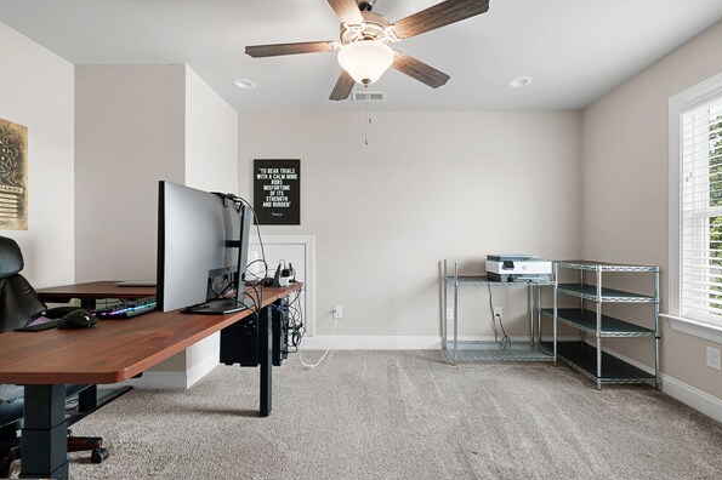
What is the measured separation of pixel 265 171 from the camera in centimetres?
327

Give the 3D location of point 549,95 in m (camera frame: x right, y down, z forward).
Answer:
(1.65, -1.27, 2.87)

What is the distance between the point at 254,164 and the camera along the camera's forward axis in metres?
3.27

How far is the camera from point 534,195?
3214mm

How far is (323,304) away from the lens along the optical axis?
3.24 metres

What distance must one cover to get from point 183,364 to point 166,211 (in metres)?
1.77

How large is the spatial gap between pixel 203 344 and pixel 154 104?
6.07 ft

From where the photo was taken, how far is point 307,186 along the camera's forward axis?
3271 millimetres

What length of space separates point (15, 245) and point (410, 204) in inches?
109

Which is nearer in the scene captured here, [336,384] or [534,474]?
[534,474]

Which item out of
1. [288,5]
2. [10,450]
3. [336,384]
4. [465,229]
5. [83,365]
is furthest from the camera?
[465,229]

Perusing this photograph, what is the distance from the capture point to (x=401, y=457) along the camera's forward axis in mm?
1574

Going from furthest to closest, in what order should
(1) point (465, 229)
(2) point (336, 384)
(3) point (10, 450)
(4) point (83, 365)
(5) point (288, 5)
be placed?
(1) point (465, 229)
(2) point (336, 384)
(5) point (288, 5)
(3) point (10, 450)
(4) point (83, 365)

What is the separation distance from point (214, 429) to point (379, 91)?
8.91 feet

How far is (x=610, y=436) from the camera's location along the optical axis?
5.67 ft

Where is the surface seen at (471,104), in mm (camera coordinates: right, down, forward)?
(1046, -1277, 3103)

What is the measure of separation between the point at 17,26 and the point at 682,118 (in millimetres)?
4244

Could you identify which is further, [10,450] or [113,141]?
[113,141]

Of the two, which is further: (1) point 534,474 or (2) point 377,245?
(2) point 377,245

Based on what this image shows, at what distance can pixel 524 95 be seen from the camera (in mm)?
2872

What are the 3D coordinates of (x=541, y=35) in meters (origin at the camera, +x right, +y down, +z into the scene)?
(1.12, -1.27, 2.03)

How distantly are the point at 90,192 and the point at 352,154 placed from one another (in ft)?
7.01

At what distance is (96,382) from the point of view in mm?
668
